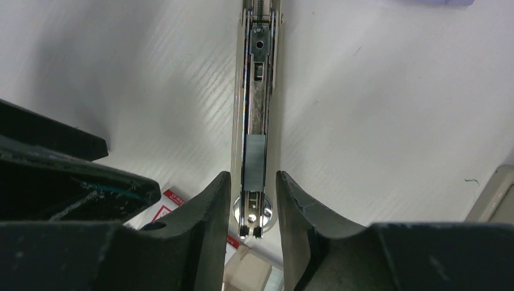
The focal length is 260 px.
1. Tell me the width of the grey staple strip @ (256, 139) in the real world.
The estimated width of the grey staple strip @ (256, 139) is 0.012 meters.
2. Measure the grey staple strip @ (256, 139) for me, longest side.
Measured end to end, the grey staple strip @ (256, 139) is approximately 0.035 meters.
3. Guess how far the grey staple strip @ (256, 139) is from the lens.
As far as I can tell, the grey staple strip @ (256, 139) is 0.159 meters from the camera.
